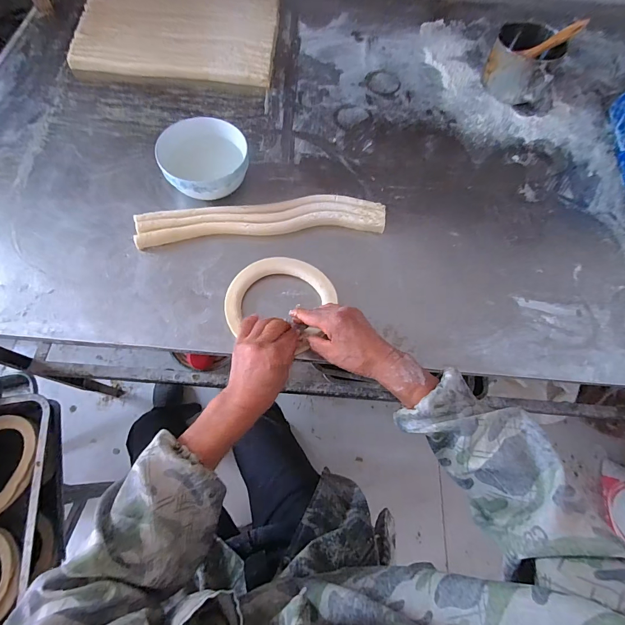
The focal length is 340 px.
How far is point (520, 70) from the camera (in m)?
0.698
